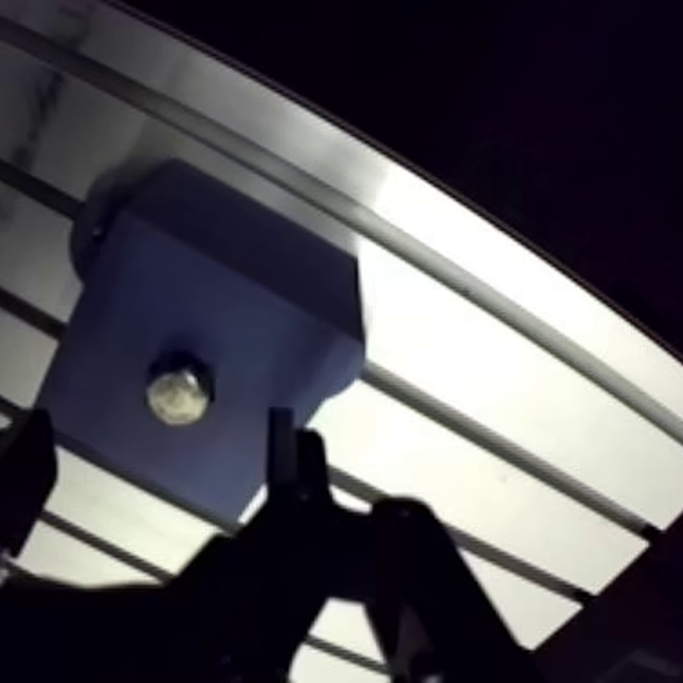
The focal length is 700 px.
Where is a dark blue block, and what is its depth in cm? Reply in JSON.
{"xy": [218, 286], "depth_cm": 18.4}
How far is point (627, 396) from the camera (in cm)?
27.3
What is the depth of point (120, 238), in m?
0.179
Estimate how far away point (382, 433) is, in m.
0.282
